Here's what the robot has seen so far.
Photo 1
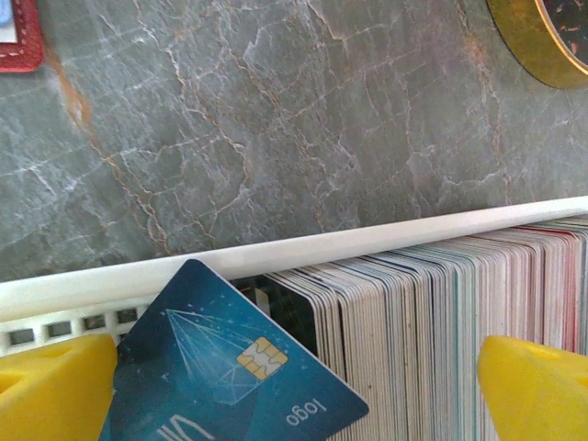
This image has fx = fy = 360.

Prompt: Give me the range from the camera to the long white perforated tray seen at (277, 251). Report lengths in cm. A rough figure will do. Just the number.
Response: 9

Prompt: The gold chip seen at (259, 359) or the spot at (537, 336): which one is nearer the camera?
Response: gold chip seen at (259, 359)

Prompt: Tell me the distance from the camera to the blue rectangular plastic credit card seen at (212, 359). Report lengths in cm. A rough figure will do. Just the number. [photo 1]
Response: 9

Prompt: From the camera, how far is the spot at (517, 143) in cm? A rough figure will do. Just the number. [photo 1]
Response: 19

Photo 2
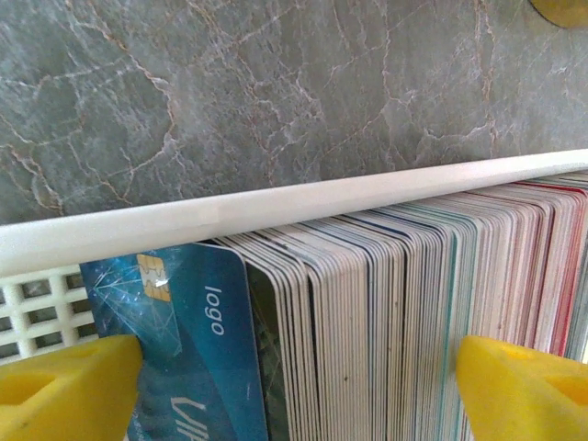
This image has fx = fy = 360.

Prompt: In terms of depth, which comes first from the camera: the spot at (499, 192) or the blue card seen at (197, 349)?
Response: blue card seen at (197, 349)

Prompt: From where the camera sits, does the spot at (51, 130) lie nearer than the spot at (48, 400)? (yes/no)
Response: No

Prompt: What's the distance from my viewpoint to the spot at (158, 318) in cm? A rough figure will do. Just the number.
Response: 8

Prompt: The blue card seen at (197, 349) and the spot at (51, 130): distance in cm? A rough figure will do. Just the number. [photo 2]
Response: 6

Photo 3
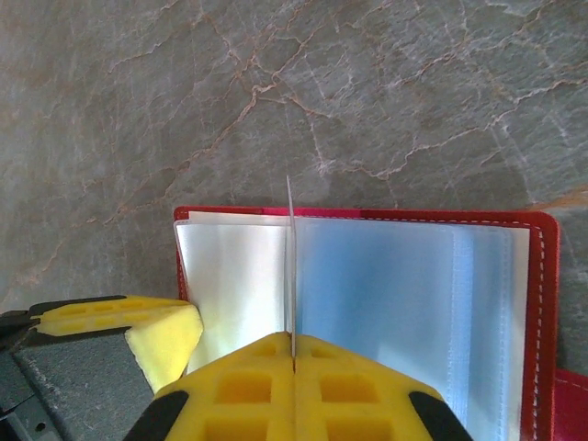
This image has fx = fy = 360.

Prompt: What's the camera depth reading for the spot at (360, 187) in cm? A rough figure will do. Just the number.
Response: 13

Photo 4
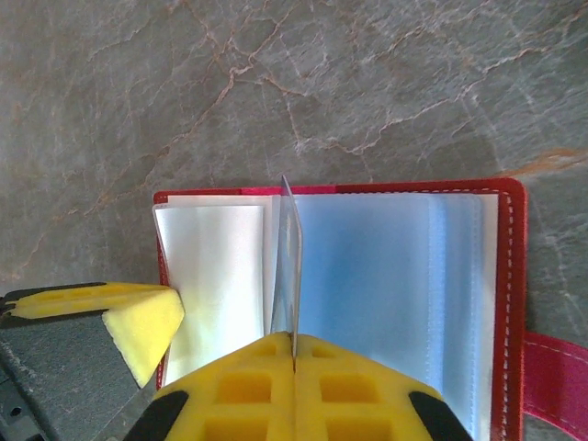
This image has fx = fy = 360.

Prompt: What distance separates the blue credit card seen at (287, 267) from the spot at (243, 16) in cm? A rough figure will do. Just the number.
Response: 12

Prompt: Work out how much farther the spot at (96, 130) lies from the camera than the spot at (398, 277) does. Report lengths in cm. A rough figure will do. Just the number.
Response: 13

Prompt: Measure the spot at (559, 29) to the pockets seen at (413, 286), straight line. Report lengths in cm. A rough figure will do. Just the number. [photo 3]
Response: 8

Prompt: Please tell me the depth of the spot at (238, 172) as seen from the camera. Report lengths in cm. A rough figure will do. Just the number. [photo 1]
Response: 13

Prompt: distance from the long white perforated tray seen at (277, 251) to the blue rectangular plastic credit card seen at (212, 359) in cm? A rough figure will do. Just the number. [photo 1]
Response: 3

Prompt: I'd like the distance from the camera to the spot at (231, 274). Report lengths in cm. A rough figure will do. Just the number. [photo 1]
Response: 9

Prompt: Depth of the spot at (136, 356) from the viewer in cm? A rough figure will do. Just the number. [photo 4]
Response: 14

